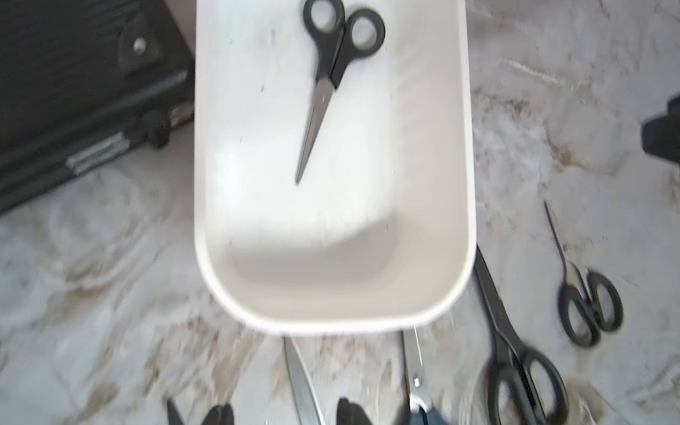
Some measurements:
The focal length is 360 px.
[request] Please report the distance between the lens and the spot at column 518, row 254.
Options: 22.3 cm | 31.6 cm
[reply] 31.6 cm
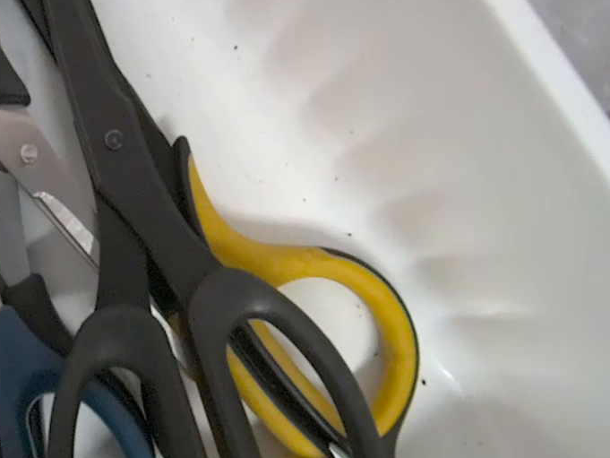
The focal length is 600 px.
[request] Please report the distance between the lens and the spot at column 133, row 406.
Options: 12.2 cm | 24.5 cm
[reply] 12.2 cm
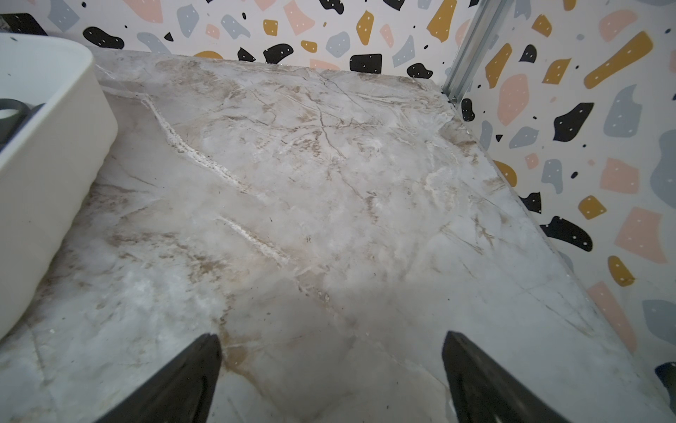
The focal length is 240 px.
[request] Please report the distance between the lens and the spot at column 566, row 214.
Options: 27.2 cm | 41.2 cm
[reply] 27.2 cm
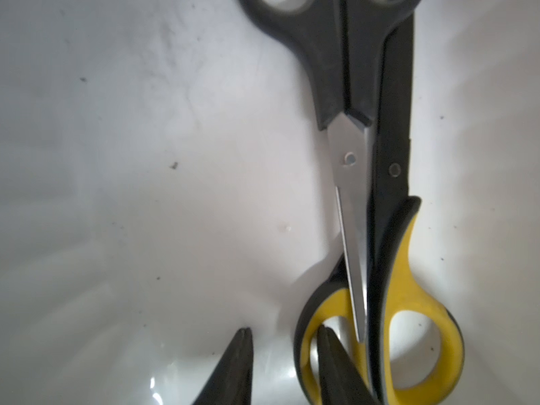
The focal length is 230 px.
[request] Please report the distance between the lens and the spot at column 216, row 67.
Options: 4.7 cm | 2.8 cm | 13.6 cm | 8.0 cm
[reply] 8.0 cm
